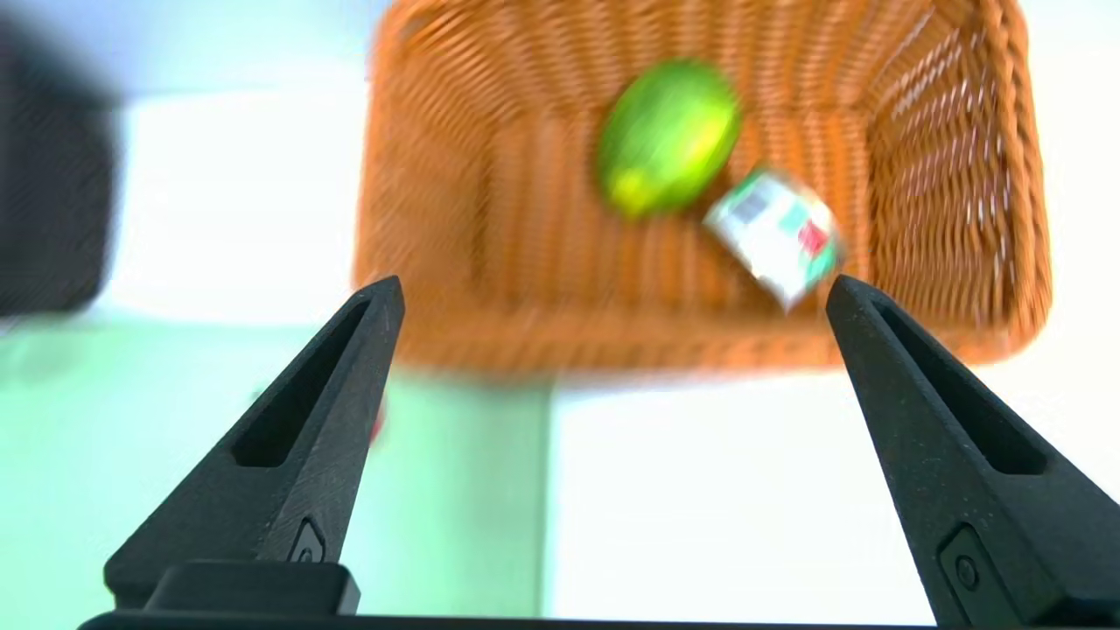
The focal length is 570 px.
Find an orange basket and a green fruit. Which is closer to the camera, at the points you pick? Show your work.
Orange basket: at (554, 290), depth ≈ 33.0 cm
Green fruit: at (675, 121), depth ≈ 26.8 cm
Compare the depths: 26.8 < 33.0
Answer: green fruit
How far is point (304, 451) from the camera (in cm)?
7.5
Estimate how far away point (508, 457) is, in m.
0.325
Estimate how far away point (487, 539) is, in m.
0.318
